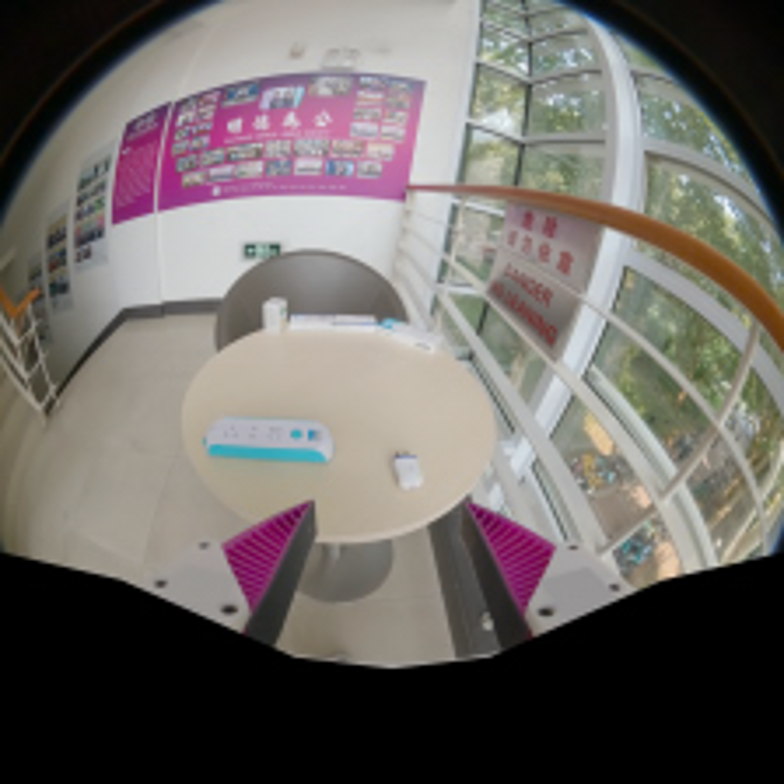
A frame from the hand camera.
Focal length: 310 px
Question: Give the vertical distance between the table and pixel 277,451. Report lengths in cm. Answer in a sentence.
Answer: Its height is 2.2 cm.

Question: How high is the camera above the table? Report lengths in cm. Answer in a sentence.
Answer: The camera is at 34.1 cm.

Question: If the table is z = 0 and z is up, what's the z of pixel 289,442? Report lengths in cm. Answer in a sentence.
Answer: Its height is 2.9 cm.

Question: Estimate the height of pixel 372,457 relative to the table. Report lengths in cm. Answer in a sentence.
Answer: It's 0.0 cm up.

